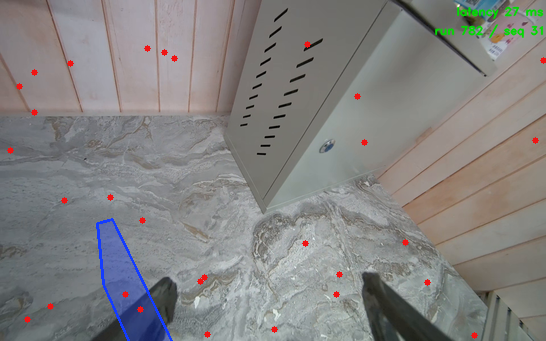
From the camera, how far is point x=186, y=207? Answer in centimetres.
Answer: 33.4
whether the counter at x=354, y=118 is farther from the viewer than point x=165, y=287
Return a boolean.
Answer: True
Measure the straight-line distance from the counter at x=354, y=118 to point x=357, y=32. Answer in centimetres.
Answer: 10.4
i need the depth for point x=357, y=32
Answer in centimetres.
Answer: 18.9
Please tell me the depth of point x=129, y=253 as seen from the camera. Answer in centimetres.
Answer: 26.6
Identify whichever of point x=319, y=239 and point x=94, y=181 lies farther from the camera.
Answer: point x=319, y=239
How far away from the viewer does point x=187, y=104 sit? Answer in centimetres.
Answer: 49.8
